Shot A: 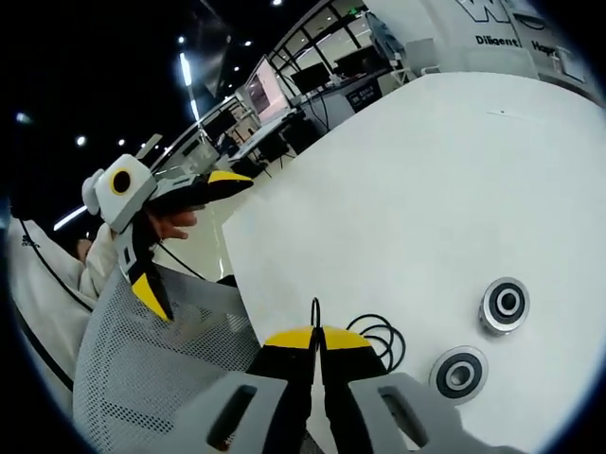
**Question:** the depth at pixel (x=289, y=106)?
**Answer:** approx. 0.571 metres

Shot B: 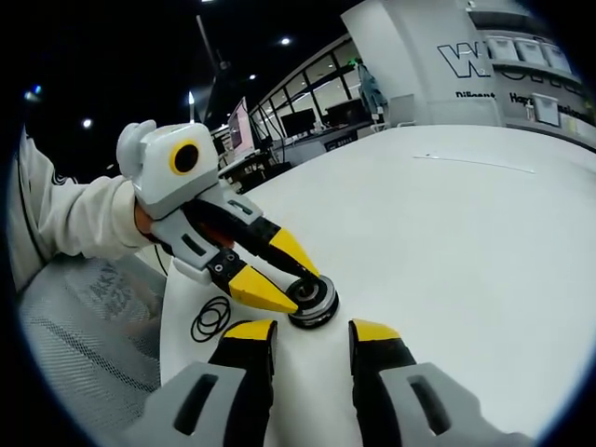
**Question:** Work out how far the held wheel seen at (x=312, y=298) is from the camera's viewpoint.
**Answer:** approx. 0.135 metres

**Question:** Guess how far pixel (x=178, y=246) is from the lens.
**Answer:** approx. 0.124 metres

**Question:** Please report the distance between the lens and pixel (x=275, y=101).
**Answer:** approx. 4.550 metres

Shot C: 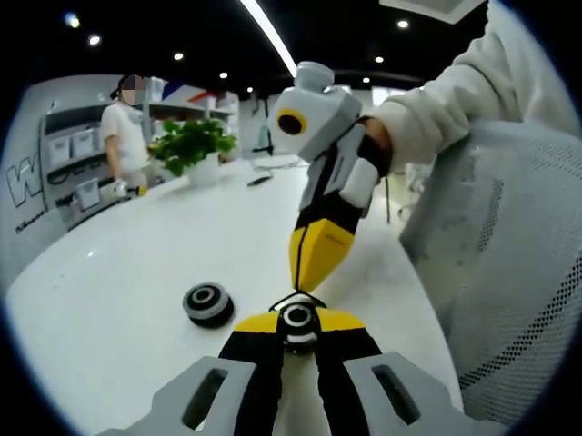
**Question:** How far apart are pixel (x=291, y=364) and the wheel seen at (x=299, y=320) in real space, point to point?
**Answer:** approx. 0.033 metres

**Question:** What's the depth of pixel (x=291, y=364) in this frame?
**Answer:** approx. 0.105 metres

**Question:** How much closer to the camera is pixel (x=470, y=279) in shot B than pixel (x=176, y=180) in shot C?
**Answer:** 1.001 metres

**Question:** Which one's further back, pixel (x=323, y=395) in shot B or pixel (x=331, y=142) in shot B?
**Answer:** pixel (x=331, y=142) in shot B

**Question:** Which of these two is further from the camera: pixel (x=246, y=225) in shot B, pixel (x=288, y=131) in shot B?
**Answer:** pixel (x=288, y=131) in shot B

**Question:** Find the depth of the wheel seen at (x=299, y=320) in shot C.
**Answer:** approx. 0.122 metres

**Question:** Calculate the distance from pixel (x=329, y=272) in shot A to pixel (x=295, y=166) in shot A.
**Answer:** approx. 0.364 metres

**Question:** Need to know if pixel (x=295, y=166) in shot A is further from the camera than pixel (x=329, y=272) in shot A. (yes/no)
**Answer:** yes

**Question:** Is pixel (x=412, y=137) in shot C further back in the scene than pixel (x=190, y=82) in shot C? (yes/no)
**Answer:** no

